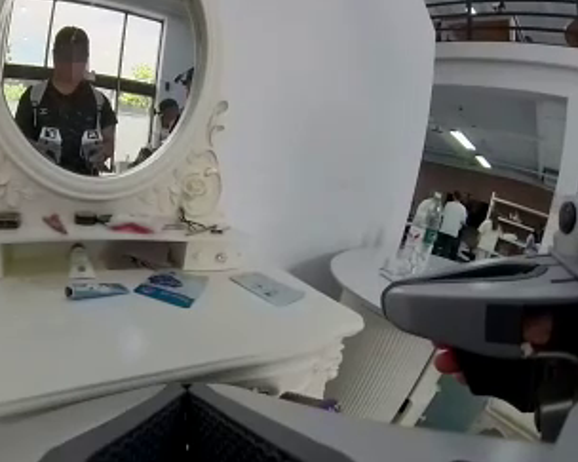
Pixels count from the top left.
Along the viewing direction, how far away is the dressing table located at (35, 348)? Around 9.5 inches
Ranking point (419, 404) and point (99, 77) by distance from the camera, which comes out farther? Point (419, 404)
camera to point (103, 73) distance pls Around 19.1 inches
